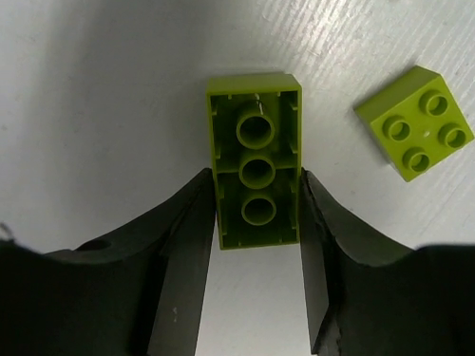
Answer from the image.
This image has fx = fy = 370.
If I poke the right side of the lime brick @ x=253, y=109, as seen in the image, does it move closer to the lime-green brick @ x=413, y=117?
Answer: no
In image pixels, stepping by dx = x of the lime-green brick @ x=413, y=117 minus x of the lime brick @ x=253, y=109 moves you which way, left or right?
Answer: right
